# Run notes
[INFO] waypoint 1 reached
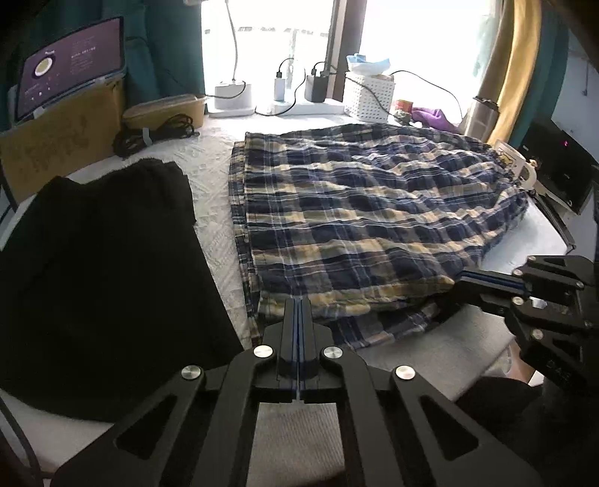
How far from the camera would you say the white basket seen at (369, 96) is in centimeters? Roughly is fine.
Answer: Approx. 41 cm
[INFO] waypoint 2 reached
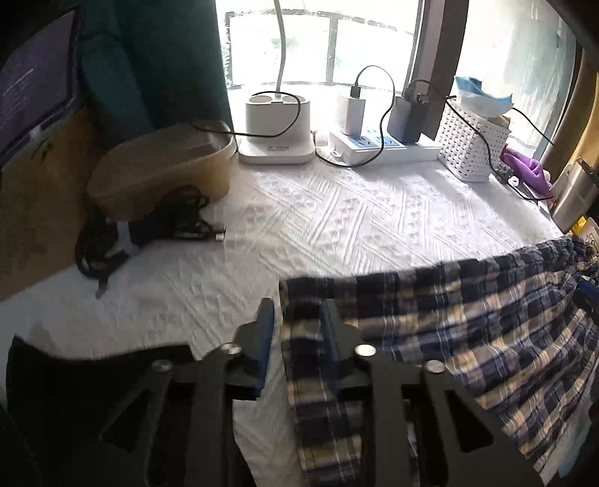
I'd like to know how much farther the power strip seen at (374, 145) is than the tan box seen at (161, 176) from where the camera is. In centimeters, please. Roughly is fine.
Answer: Approx. 11 cm
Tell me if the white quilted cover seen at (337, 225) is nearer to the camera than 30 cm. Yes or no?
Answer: Yes
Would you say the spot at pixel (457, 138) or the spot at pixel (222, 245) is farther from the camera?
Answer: The spot at pixel (457, 138)
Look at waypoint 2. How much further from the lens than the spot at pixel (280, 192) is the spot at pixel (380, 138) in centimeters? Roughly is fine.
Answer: Approx. 5 cm
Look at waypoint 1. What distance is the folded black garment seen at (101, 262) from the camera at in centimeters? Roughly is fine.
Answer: Approx. 13 cm
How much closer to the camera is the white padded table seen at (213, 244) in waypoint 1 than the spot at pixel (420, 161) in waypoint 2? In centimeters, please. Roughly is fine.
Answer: 13 cm
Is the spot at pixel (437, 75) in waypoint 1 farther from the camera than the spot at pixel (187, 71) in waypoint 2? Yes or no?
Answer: Yes
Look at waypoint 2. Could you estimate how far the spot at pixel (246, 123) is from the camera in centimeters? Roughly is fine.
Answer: Approx. 28 cm
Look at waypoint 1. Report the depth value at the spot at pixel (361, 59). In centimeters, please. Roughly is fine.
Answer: Approx. 37 cm
